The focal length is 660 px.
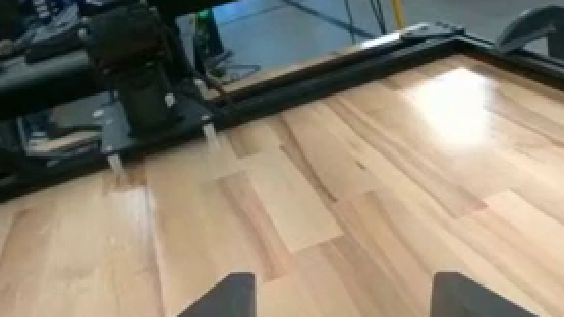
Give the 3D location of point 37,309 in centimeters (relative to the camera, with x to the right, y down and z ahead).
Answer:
(-17.8, 11.1, 47.7)

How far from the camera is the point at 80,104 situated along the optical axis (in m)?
1.064

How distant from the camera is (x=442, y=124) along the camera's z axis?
595 mm

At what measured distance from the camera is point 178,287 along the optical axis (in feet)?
1.494

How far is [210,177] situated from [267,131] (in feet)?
0.332

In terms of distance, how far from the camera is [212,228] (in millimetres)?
525

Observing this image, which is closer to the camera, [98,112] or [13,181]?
[13,181]

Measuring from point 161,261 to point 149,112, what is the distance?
269 mm

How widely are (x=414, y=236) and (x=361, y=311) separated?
0.081 metres

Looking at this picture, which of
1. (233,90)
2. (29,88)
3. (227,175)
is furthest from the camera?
(29,88)

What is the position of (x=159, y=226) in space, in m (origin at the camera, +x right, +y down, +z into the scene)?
(-0.103, 0.058, 0.554)

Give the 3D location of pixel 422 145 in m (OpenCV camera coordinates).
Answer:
(0.121, -0.011, 0.565)

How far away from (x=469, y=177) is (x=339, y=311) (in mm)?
173

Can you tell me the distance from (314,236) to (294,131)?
0.736 feet

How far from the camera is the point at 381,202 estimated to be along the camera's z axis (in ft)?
1.614

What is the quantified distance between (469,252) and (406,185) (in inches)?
4.40

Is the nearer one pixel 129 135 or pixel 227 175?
pixel 227 175

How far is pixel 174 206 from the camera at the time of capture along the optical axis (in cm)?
58.2

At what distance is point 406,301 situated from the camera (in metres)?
0.376

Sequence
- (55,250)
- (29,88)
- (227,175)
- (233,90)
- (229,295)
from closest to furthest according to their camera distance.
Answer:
(229,295), (55,250), (227,175), (233,90), (29,88)

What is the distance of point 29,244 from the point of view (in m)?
0.590

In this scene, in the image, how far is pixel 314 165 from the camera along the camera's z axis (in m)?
0.588
